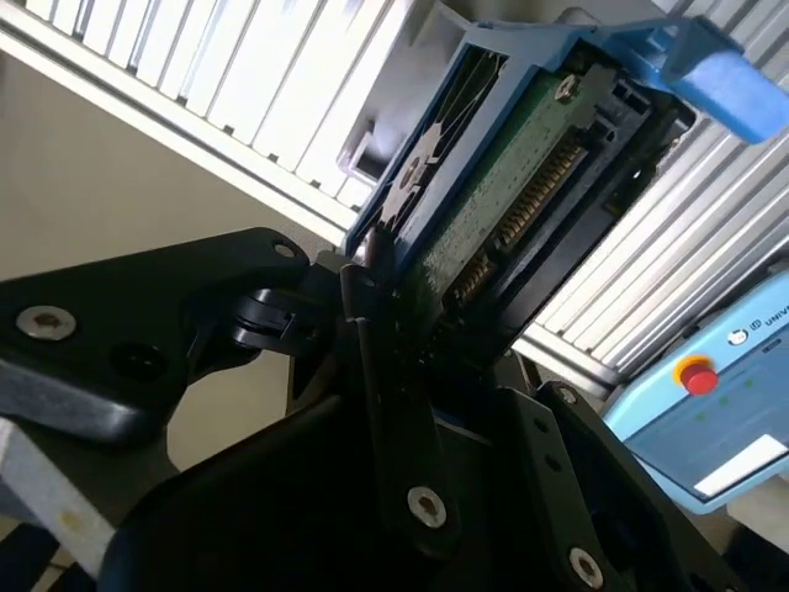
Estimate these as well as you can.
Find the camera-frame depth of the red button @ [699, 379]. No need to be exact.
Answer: 44 centimeters
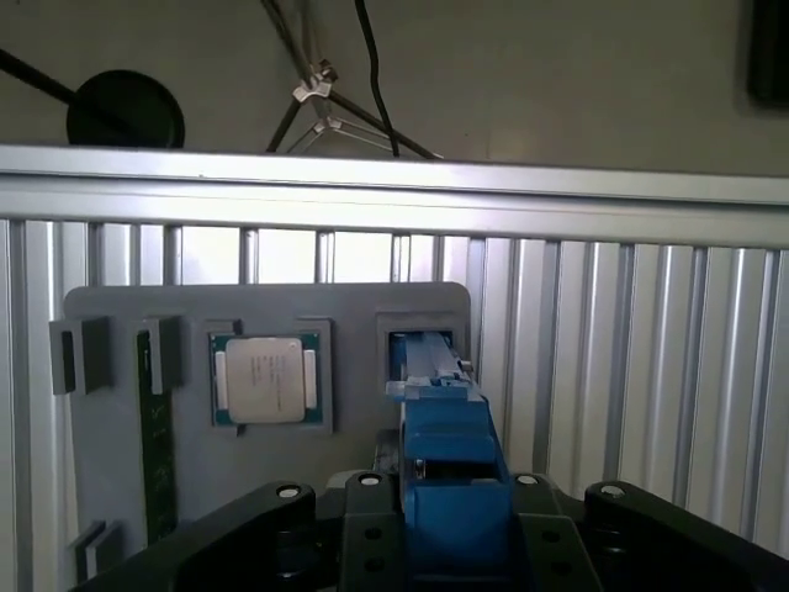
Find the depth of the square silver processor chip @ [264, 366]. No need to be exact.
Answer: 23 centimeters
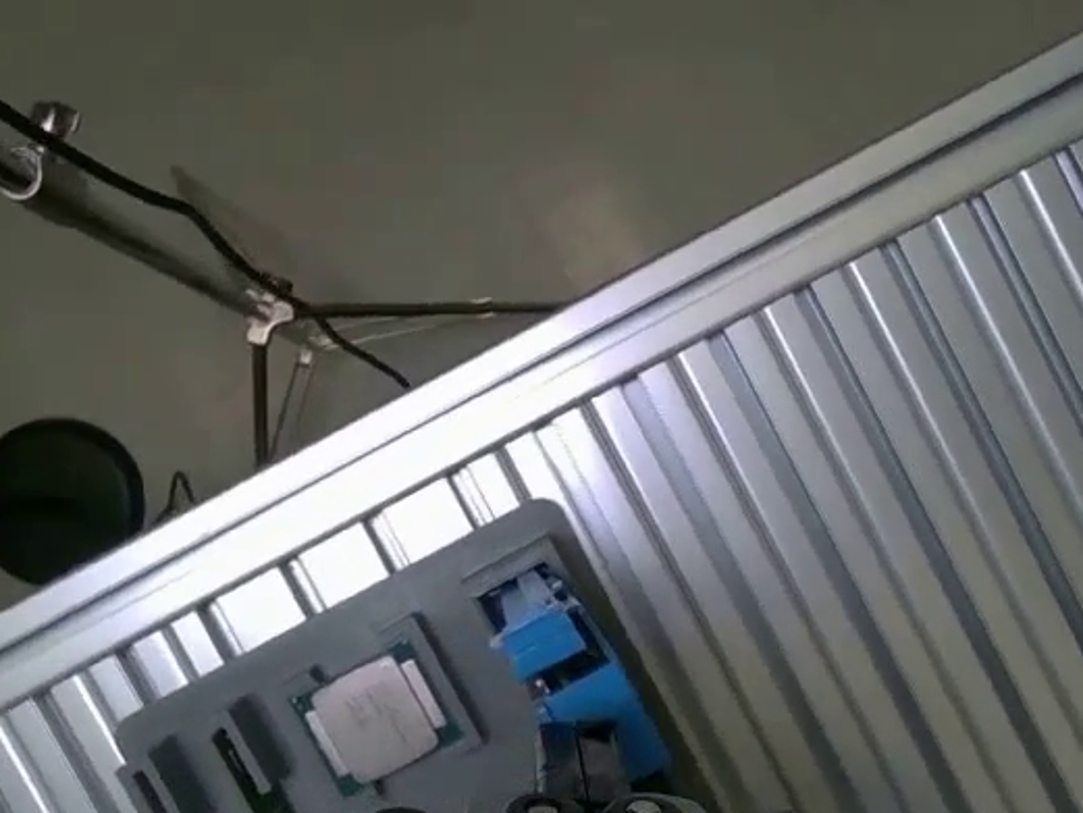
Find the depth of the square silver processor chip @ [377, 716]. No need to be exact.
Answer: 32 centimeters
